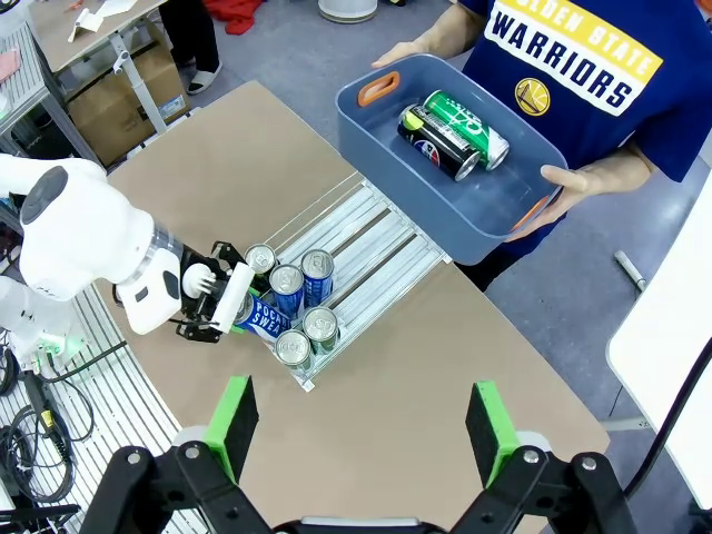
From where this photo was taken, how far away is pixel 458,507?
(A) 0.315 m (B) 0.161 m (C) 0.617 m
(C) 0.617 m
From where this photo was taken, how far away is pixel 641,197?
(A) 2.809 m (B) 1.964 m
(B) 1.964 m
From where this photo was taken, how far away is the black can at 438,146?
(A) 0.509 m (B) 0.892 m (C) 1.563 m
(A) 0.509 m
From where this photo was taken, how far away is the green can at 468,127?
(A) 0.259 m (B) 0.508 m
(B) 0.508 m
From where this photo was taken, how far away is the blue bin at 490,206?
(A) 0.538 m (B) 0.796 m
(A) 0.538 m
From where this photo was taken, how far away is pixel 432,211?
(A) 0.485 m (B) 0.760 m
(A) 0.485 m
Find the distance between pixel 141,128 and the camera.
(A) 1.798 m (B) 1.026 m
(A) 1.798 m
